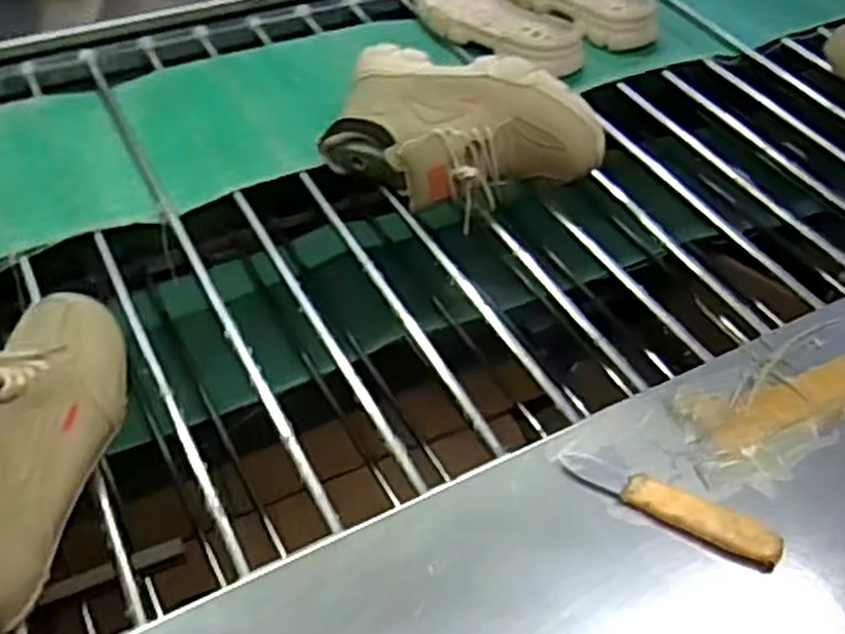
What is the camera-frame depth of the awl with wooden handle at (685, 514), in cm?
56.2
